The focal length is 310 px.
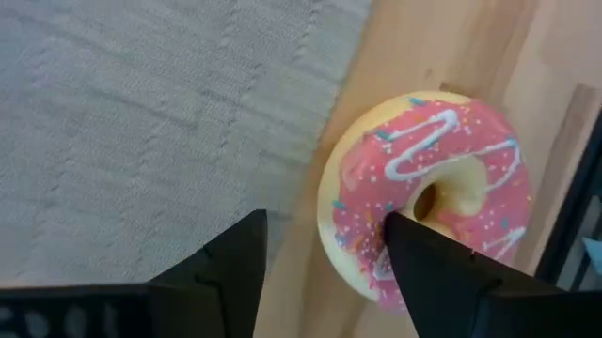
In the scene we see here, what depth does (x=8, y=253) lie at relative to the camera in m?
0.088

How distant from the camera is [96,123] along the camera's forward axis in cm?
8.9

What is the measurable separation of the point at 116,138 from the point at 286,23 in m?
0.065

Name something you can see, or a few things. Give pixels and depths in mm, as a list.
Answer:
- pink-frosted donut (442, 178): 116 mm

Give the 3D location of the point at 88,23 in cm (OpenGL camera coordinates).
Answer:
(-6.0, 4.1, -8.3)

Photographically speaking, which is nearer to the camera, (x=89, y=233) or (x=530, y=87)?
(x=89, y=233)

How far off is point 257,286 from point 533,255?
6.36 inches

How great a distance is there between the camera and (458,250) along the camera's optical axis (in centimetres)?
7.6

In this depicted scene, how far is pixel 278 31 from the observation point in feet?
0.330

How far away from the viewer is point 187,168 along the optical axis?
0.100 m

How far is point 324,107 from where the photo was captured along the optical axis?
111mm

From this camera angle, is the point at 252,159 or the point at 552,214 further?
the point at 552,214

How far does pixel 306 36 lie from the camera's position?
0.340 feet

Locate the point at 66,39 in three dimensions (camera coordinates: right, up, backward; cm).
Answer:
(-6.5, 3.6, -8.3)

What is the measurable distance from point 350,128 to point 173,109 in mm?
61

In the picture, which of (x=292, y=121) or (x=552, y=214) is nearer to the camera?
(x=292, y=121)

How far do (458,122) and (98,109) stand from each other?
0.116m

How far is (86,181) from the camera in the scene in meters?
0.091
